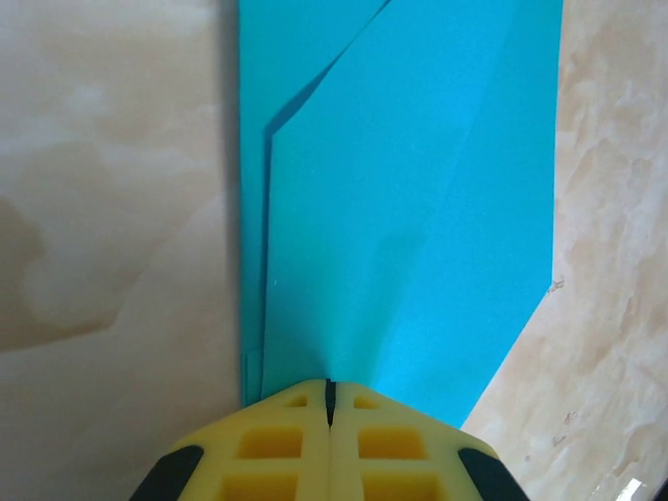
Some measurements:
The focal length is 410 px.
1. Pixel column 334, row 21 is how far from the paper near column 418, row 208? Answer in centimeters. Number only.
4.4
2. What's the z-distance of the paper near column 418, row 208 from the camera? Answer in centimeters. Number only.
9.7
3. How much distance lies between pixel column 302, row 352 and pixel column 540, row 344, point to point? Answer in centimeters. Number only.
10.4
4. How far is pixel column 273, row 307 from where the picture was taken? Answer in centimeters. Number only.
8.1
5. Please compute the straight-line distance between pixel column 273, row 307 and pixel column 93, row 278. Answer in centimeters. Number only.
3.2
6. Compute the norm of the vector from pixel column 435, row 413 to pixel column 410, row 143. Answer in centimeters. Number only.
7.6
7. Okay, pixel column 410, row 143 versus pixel column 540, row 344: which one's closer to the camera?
pixel column 410, row 143
